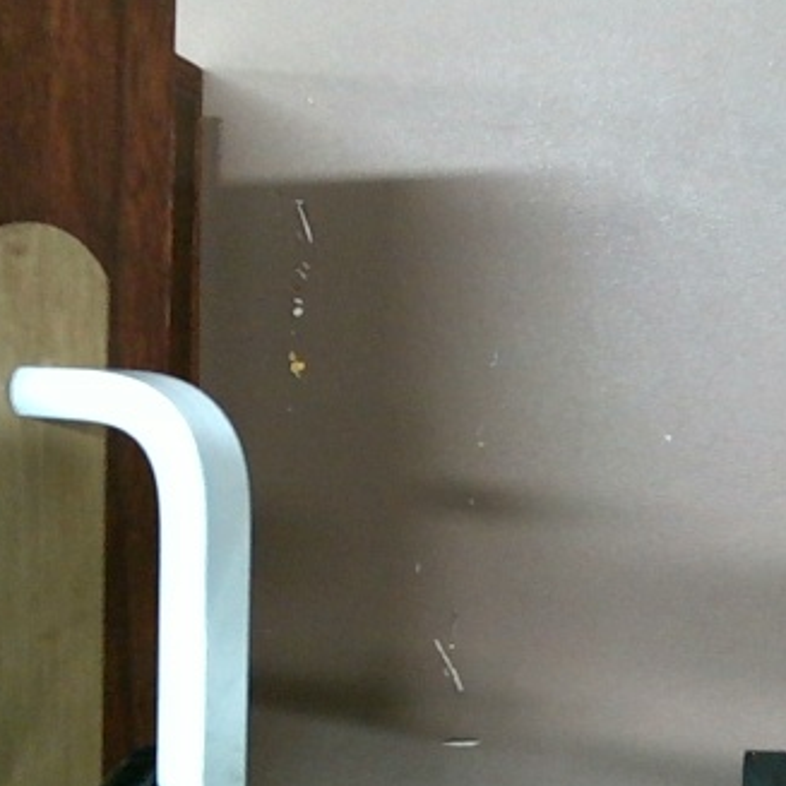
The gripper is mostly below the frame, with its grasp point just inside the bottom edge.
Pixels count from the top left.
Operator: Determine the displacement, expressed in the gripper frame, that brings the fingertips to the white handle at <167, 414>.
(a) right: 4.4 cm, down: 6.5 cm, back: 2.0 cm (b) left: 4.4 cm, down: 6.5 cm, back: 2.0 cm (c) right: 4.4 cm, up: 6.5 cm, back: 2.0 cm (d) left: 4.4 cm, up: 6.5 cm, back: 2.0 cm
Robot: d
